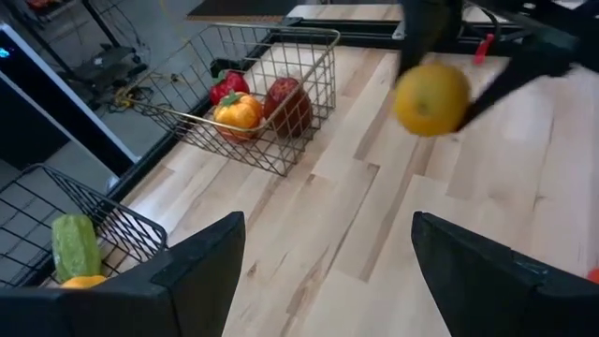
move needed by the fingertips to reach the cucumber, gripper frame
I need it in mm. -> Left 299mm, then down 169mm, then forward 228mm
